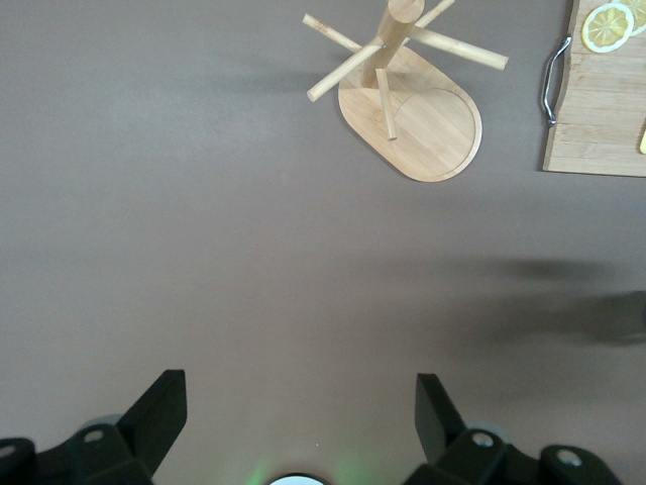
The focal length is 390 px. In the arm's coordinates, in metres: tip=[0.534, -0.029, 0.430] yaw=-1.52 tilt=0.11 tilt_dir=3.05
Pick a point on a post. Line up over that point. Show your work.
Post: at (391, 20)
Going straight down, the gripper lands at: (323, 230)
Error right in the picture: about 0.057 m
Error up in the picture: about 0.193 m
Picture right, in the arm's axes = (cos(yaw), sin(yaw)) = (cos(-1.52), sin(-1.52)) = (0.051, -0.999)
Picture up, in the arm's axes = (-sin(yaw), cos(yaw)) = (0.999, 0.051)
Move = error right * picture right + error up * picture up = 0.057 * (0.051, -0.999) + 0.193 * (0.999, 0.051) = (0.196, -0.047) m
Goal = tip + move = (0.534, -0.029) + (0.196, -0.047) = (0.730, -0.076) m
Distance to move = sqrt(0.196^2 + (-0.047)^2) = 0.202 m
Lined up already (within 0.02 m)? 0.202 >= 0.02, so no
